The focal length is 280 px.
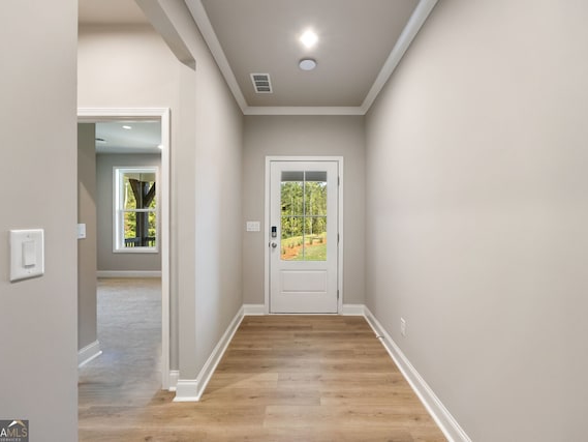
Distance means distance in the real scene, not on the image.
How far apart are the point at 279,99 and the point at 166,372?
2974 millimetres

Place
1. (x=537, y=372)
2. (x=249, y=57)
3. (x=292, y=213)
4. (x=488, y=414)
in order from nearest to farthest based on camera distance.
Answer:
(x=537, y=372), (x=488, y=414), (x=249, y=57), (x=292, y=213)

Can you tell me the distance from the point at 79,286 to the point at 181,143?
5.14 feet

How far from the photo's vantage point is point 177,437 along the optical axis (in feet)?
5.34

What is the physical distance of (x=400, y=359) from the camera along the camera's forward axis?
7.81 feet

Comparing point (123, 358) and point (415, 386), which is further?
point (123, 358)

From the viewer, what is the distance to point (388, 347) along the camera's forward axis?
271 cm

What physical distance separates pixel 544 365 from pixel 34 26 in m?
1.90

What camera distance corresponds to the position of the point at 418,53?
6.81ft

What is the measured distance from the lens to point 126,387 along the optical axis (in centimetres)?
211

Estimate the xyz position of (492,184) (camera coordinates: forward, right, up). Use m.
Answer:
(1.28, 0.89, 0.16)

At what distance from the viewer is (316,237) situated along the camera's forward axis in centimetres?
373

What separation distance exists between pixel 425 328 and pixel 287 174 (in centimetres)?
243

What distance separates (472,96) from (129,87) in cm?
228

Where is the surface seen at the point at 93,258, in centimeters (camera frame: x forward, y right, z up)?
(258, -182, -34)

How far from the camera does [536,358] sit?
41.3 inches

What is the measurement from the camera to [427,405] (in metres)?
1.87

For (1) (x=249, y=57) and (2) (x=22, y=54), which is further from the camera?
(1) (x=249, y=57)

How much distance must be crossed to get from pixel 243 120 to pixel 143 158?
160 inches

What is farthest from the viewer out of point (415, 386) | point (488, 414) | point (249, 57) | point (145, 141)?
point (145, 141)

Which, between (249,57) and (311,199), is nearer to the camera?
(249,57)

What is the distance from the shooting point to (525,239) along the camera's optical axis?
1.10m

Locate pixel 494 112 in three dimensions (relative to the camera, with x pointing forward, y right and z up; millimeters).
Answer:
(1263, 894, 483)
